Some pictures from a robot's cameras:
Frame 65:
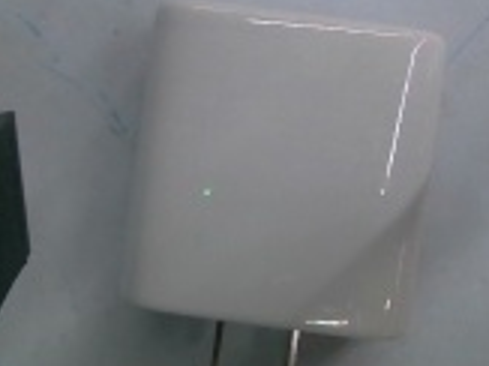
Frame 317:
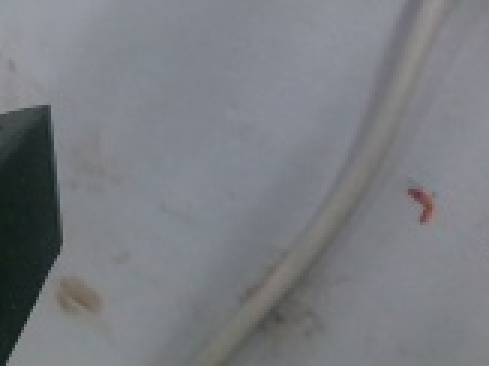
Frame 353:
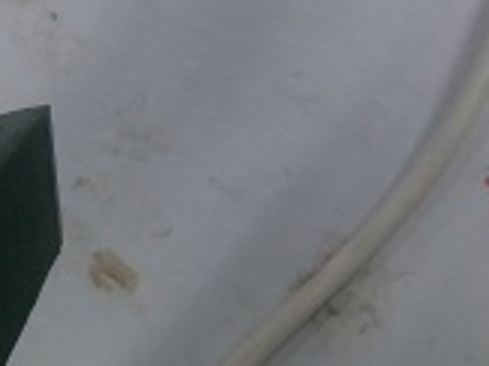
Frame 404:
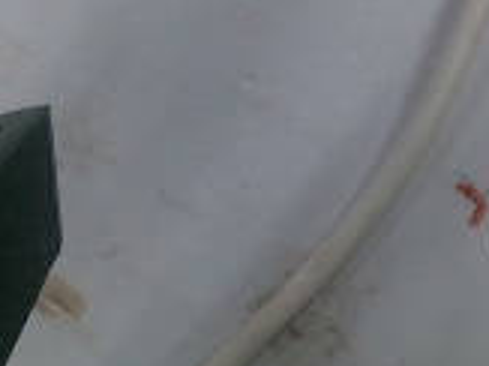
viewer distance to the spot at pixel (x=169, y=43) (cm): 17.6
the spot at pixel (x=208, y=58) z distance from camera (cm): 17.4
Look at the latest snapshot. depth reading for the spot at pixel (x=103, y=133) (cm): 17.8
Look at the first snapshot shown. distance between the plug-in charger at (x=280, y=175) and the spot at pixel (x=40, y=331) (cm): 6.2
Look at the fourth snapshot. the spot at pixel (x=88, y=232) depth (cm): 17.8
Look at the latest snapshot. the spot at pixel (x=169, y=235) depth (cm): 17.6
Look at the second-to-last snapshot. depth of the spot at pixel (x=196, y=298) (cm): 19.2
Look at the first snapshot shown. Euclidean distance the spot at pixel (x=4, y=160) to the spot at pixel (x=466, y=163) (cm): 8.5
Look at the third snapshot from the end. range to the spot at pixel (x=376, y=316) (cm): 20.2
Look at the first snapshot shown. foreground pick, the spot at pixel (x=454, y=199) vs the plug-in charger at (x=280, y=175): plug-in charger at (x=280, y=175)
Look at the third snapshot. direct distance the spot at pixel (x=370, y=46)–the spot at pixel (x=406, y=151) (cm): 3.1
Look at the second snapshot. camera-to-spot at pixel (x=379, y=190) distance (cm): 20.1
